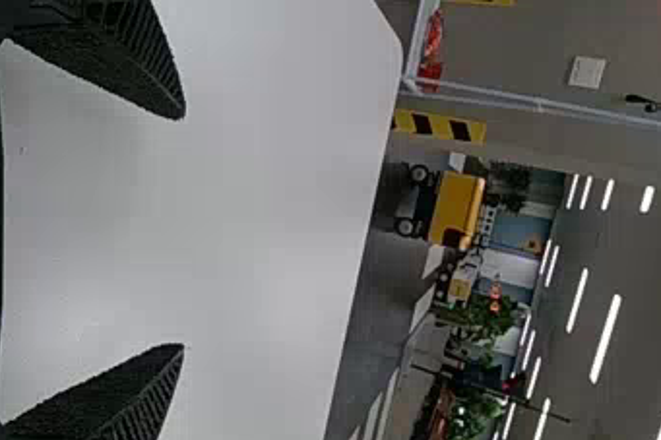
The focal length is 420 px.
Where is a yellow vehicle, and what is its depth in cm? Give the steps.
Pixel: (440, 218)
Edge pixels: (431, 241), (449, 171)
Size in pixels = √((449 - 431)² + (241 - 171)²) = 72 px
Physical size ≈ 69.6 cm
Distance = focal length × physical size / size in pixels = 420 × 69.6 / 72 = 406.0 cm
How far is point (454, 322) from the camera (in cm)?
860.1
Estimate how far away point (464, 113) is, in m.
2.028
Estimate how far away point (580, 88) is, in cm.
183.2
